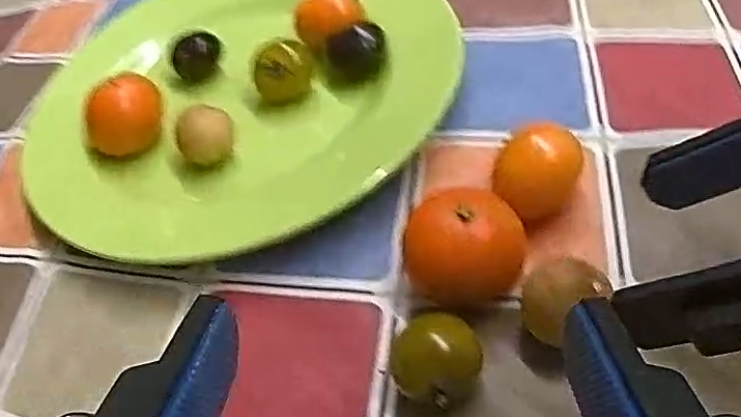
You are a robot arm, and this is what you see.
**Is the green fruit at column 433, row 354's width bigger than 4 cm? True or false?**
false

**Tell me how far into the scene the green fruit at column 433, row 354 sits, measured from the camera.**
about 17 cm

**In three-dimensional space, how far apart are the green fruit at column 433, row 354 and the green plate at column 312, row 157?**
about 12 cm

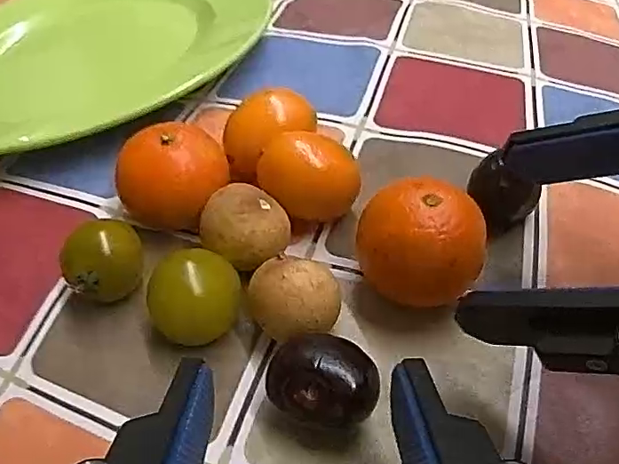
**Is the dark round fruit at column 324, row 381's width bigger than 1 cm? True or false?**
true

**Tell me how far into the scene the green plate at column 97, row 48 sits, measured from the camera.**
about 29 cm

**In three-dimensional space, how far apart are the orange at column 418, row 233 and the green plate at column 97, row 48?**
about 23 cm

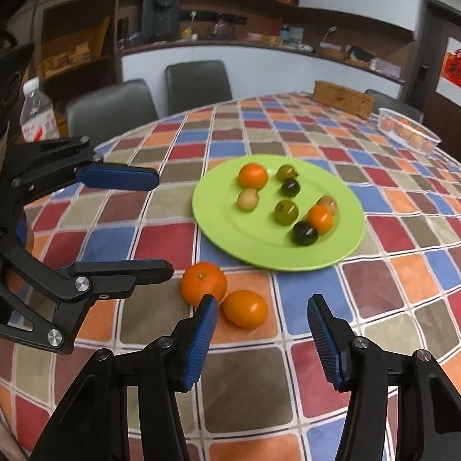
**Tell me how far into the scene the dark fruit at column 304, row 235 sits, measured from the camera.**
about 23 cm

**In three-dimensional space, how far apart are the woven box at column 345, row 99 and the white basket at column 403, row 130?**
about 29 cm

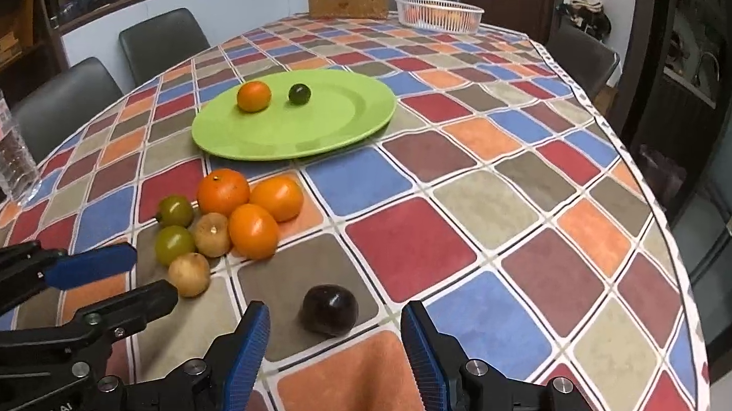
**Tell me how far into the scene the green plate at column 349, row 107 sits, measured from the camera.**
about 33 cm

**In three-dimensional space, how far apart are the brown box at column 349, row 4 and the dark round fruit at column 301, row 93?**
about 73 cm

